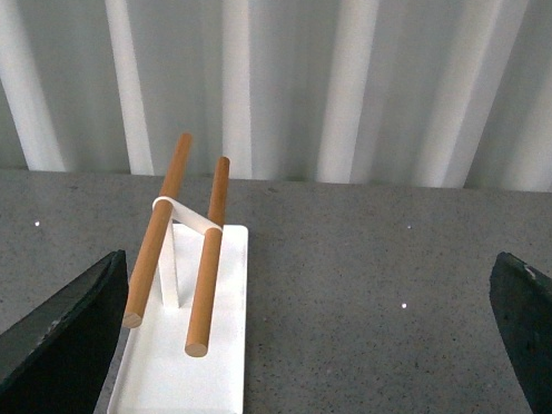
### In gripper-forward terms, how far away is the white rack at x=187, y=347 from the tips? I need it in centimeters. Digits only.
12

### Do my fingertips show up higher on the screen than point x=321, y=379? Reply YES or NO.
YES

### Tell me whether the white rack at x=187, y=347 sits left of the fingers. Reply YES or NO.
YES

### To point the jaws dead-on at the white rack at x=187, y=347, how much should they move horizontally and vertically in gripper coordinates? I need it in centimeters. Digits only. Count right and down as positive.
[-6, 17]

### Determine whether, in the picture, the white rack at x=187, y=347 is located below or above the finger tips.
below

